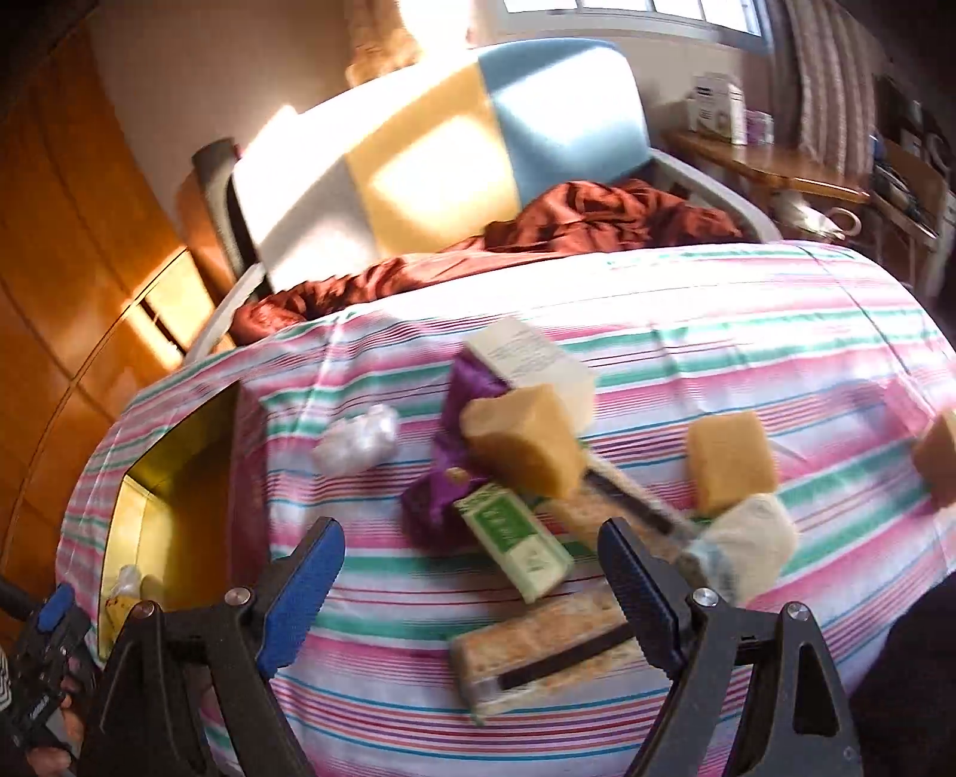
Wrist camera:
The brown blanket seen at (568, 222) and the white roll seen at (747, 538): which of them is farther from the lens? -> the brown blanket
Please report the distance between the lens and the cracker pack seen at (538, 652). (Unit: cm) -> about 15.9 centimetres
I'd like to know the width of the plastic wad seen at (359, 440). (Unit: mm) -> about 42 millimetres
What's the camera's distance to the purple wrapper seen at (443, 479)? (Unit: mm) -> about 224 millimetres
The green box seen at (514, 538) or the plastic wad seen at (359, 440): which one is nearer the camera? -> the green box
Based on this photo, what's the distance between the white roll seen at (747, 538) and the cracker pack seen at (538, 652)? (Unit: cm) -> about 12.0 centimetres
